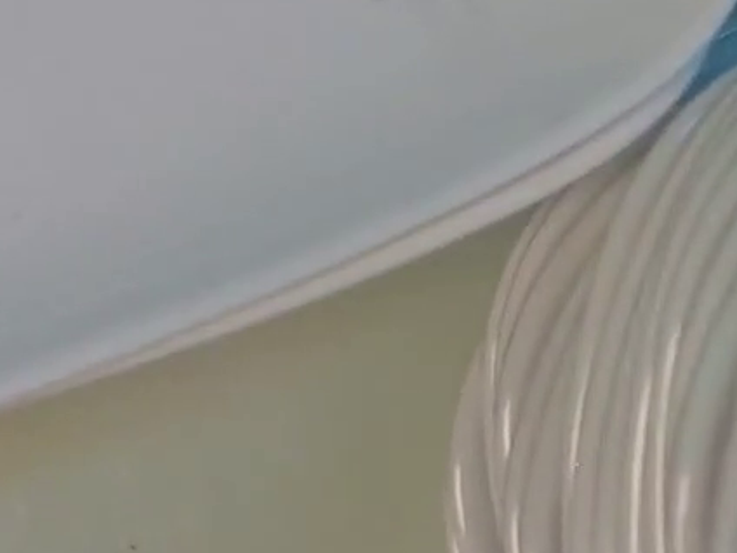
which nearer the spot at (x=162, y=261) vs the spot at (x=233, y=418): spot at (x=162, y=261)
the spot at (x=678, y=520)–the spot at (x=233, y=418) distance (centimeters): 9.7
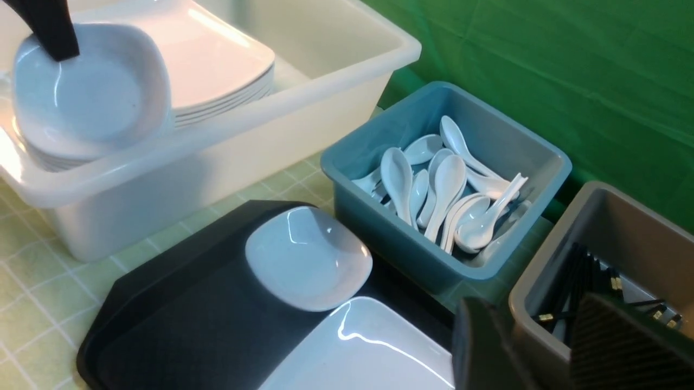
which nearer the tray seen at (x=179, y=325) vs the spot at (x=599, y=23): tray seen at (x=179, y=325)
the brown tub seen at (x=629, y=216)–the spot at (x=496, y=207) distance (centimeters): 15.3
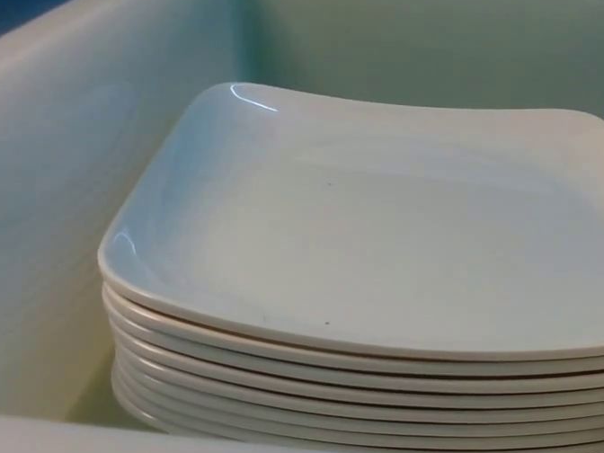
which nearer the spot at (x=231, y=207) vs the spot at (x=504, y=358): spot at (x=504, y=358)
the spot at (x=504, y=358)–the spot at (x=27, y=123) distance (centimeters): 20.0
